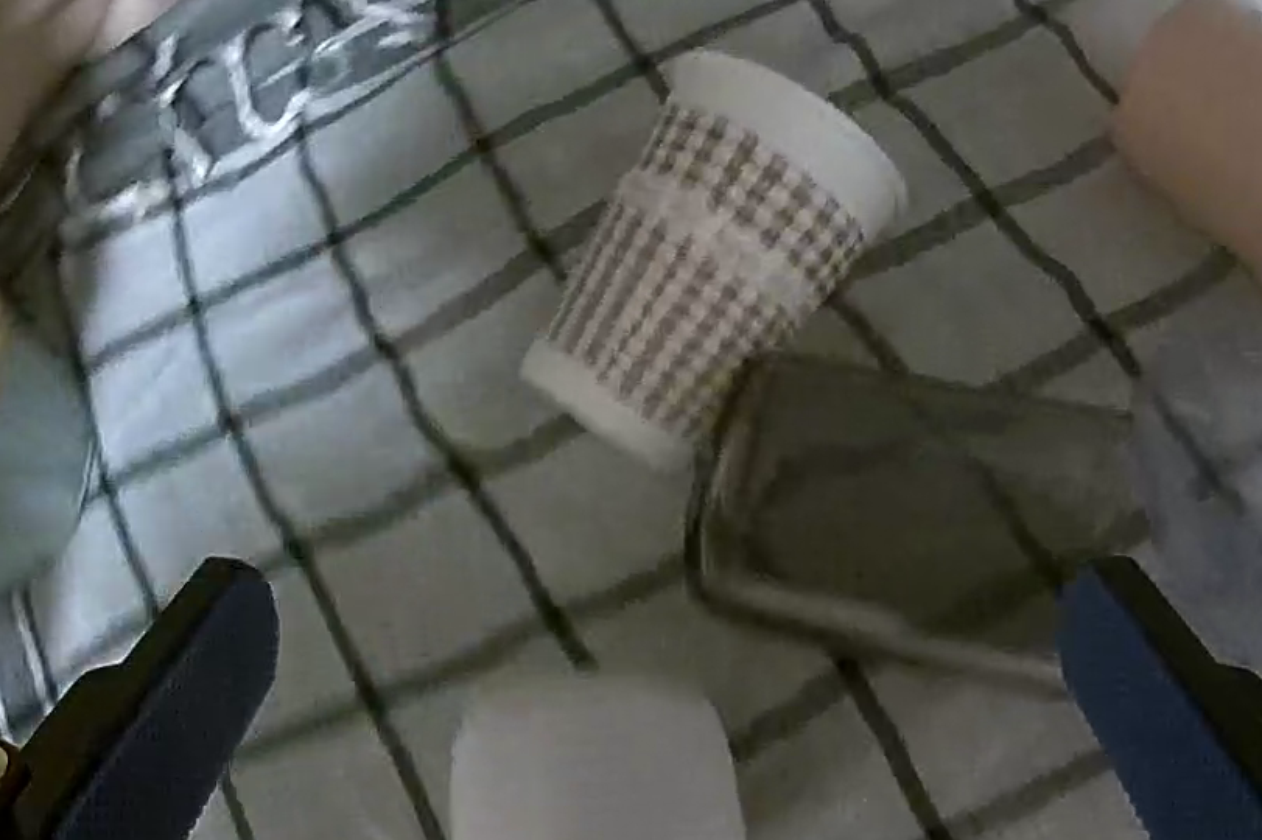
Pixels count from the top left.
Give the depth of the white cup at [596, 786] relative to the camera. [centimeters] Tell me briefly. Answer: Measured from the camera, the white cup at [596, 786] is 17.8 cm away.
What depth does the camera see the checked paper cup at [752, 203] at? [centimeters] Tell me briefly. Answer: The z-distance from the camera to the checked paper cup at [752, 203] is 22.7 cm.
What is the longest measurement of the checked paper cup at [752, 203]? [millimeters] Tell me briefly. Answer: At full length, the checked paper cup at [752, 203] measures close to 97 mm.
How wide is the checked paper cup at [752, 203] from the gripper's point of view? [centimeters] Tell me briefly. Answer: Measured across, the checked paper cup at [752, 203] comes to 5.7 cm.
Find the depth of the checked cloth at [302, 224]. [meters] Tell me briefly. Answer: From the viewpoint of this photo, the checked cloth at [302, 224] is 0.328 m away.
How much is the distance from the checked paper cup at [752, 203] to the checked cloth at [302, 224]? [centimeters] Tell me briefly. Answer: Straight-line distance, the checked paper cup at [752, 203] to the checked cloth at [302, 224]: 18.3 cm.
